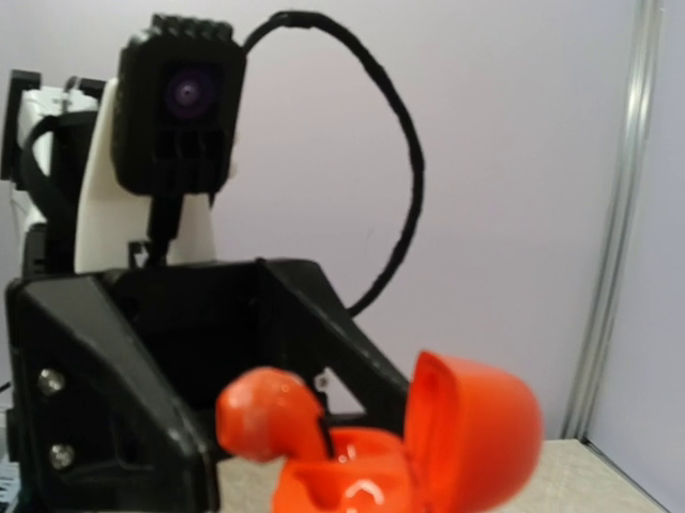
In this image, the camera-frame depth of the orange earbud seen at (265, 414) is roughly 3 inches.
